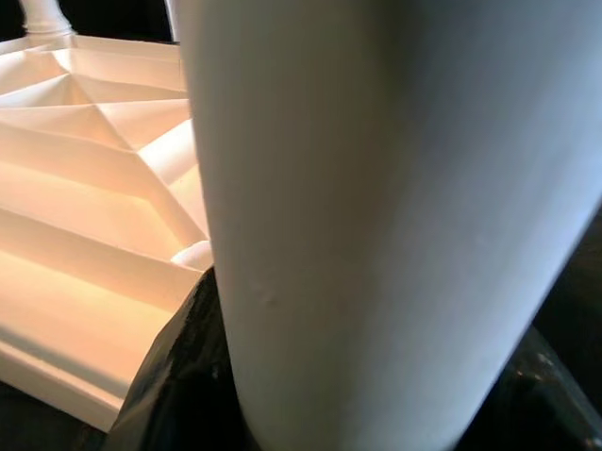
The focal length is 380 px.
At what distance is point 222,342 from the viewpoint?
0.201 feet

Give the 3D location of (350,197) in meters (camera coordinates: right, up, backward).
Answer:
(0.006, 0.003, -0.046)

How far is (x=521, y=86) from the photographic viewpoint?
0.039 metres

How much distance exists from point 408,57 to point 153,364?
0.184 feet

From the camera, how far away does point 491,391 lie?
0.058 metres

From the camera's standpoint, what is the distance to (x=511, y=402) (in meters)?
0.057

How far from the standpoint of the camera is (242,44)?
44 millimetres

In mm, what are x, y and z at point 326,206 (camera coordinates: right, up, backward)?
(3, 2, -48)

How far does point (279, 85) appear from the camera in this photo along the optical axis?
4.4cm

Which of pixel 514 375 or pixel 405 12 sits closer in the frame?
pixel 405 12

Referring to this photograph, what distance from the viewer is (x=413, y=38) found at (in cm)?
3.7

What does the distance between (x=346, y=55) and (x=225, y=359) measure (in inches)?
1.86

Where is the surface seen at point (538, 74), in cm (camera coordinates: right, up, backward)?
(2.5, 1.6, -3.9)

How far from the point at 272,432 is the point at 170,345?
0.069 ft

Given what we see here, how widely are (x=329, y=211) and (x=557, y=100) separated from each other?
0.091 feet

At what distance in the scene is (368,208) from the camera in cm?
4.6

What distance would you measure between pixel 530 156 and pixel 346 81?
0.076 feet

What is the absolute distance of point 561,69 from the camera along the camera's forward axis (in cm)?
3.9

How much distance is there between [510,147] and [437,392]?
0.034 meters
